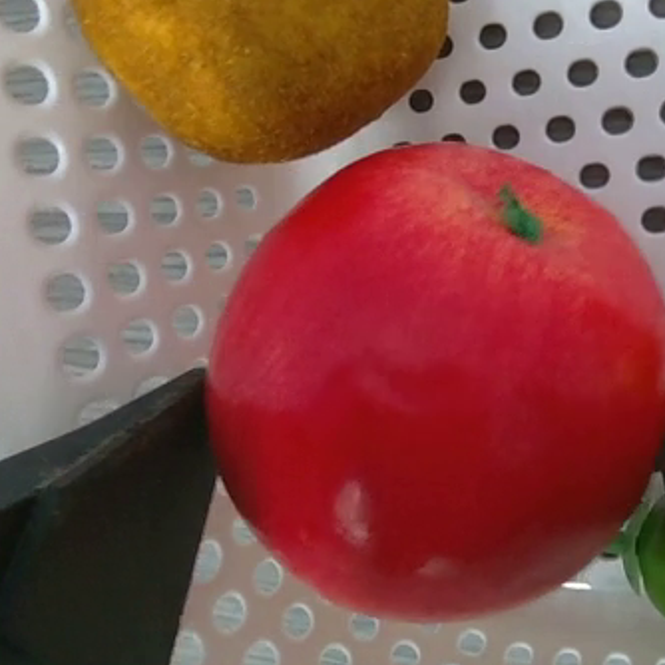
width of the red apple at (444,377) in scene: 6.9 centimeters.
